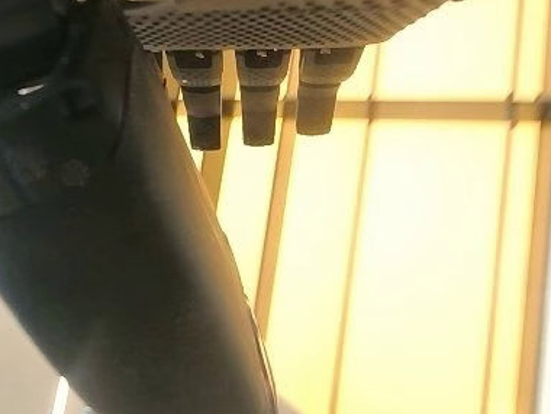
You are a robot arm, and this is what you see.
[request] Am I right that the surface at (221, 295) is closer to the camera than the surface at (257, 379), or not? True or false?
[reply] true
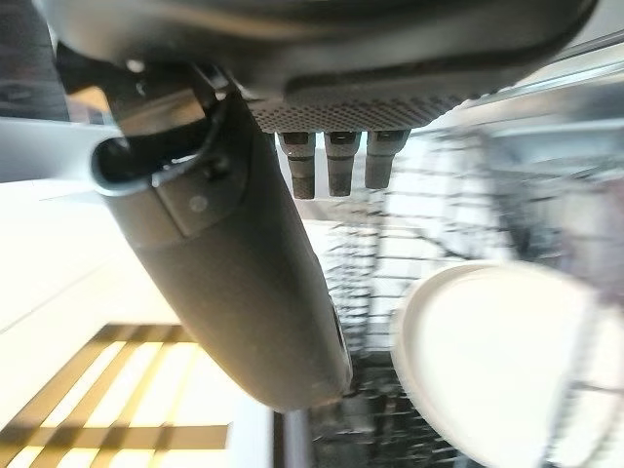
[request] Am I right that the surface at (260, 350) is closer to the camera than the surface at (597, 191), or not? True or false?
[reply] true
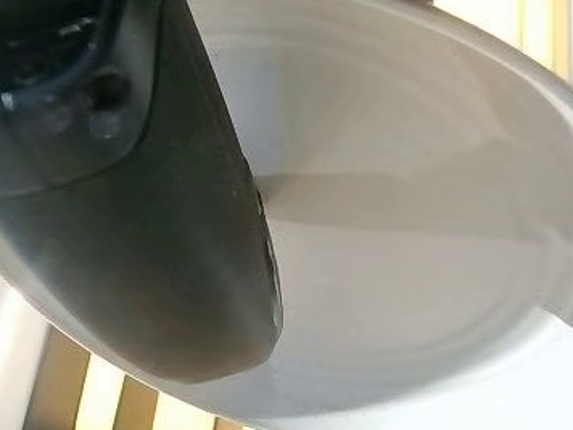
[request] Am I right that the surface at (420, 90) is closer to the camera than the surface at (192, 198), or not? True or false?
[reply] false
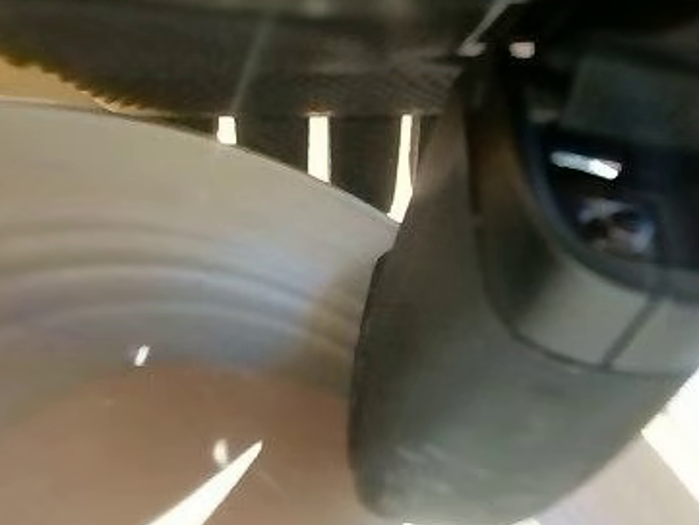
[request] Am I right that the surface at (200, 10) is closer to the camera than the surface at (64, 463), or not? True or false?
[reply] true
